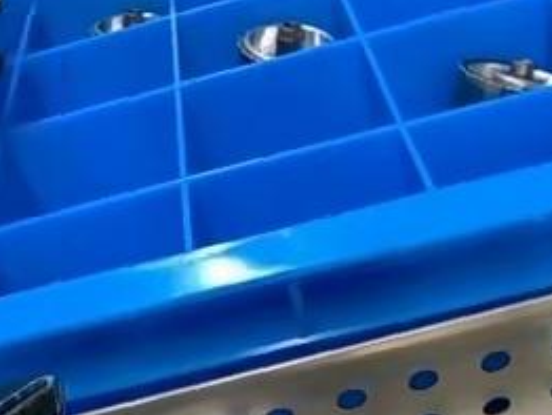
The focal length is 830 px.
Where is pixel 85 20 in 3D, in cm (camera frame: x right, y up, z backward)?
(-7.6, 7.4, -34.1)

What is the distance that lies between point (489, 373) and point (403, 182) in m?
0.065

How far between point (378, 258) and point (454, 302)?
0.023m

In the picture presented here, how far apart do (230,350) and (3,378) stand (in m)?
0.047

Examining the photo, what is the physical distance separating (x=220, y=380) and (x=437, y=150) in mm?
91

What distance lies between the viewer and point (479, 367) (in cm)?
16.9

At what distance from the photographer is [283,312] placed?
0.541ft

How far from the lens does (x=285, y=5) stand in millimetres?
295

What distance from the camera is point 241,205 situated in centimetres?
21.8

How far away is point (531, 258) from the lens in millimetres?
166

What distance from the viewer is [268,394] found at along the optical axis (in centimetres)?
16.4

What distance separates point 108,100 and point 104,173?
0.050 metres

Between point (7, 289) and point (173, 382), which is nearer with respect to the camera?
point (173, 382)

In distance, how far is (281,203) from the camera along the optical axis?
0.219m

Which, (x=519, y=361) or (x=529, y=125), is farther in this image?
(x=529, y=125)

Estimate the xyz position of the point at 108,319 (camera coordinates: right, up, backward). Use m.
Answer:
(-0.031, -0.021, -0.155)

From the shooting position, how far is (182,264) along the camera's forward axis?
6.40 inches

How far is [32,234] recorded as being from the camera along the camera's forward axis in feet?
0.705

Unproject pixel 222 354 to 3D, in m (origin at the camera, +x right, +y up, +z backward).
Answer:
(-0.011, -0.030, -0.167)

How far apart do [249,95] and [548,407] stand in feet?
0.416
